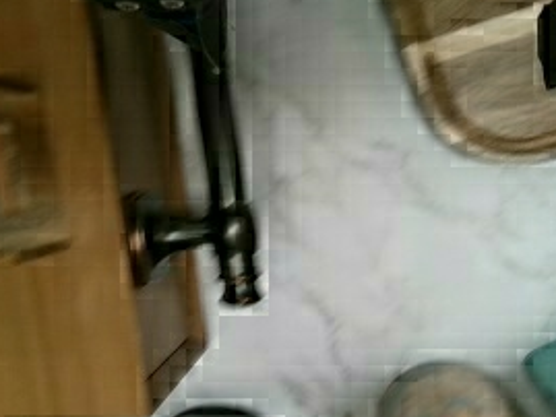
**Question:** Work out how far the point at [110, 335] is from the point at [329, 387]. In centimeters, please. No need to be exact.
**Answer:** 17 centimeters

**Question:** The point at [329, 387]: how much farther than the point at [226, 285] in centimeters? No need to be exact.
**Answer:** 8 centimeters

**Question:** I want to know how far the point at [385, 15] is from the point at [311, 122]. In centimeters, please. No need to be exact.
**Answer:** 8 centimeters

